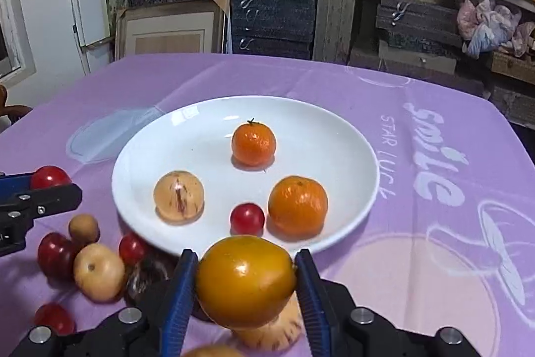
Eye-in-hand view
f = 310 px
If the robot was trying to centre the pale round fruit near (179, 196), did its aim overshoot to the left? no
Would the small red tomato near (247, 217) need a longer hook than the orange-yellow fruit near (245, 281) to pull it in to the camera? yes
